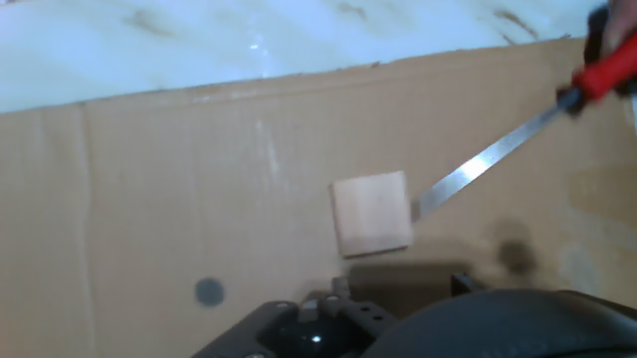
measured depth of pixel (158, 97) - 35.0 cm.
viewer distance to pixel (176, 181) - 34.6 cm.
pixel (604, 149)–pixel (158, 97) distance - 35.4 cm.
dist pixel (244, 218) to pixel (247, 193) - 1.9 cm.
depth reading for pixel (215, 310) - 34.1 cm.
d(pixel (215, 310), pixel (541, 46)) - 33.2 cm.
